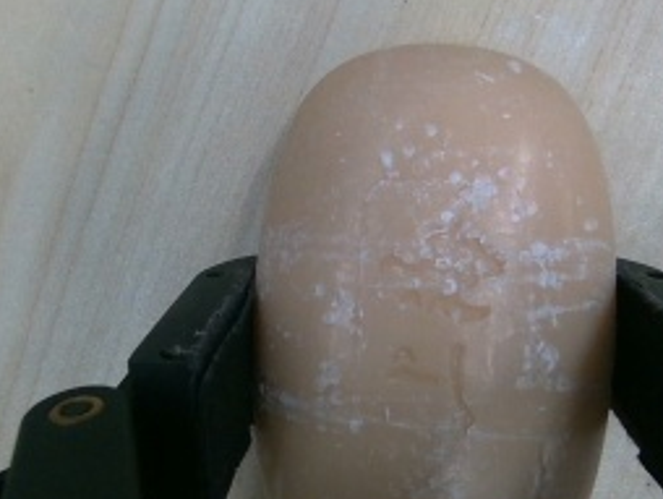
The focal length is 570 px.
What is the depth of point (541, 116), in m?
0.080
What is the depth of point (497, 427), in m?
0.073
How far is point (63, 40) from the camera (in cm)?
11.2
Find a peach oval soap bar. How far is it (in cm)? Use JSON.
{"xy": [434, 270], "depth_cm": 7.3}
